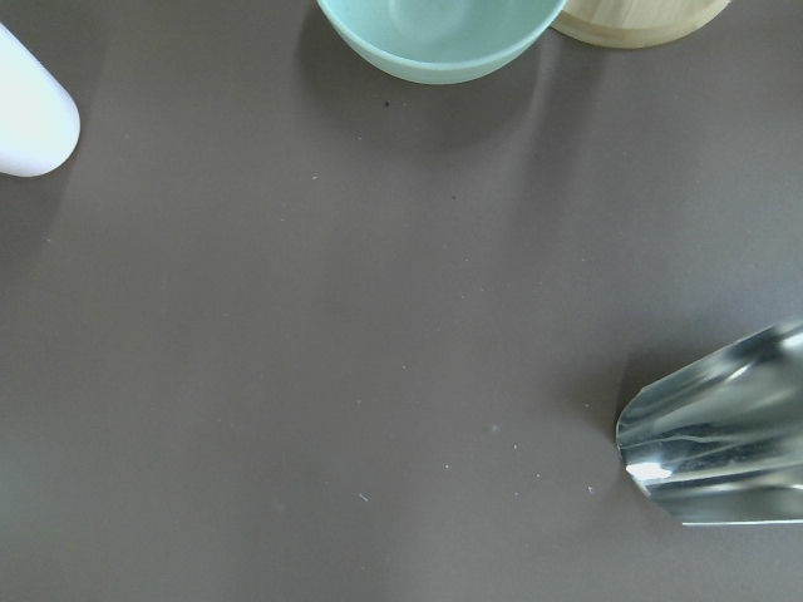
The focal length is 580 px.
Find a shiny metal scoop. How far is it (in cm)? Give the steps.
Location: (709, 438)
Edges: (709, 355), (709, 523)
Apparent size = 523 - 355 = 168 px
Actual size ~ 8.5 cm
Distance = focal length * actual size / apparent size = 580 * 8.5 / 168 = 29.3 cm
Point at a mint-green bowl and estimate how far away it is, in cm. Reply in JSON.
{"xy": [419, 40], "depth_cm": 32.3}
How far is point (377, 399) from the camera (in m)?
0.311
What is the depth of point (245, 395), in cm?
31.3
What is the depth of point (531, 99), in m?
0.325
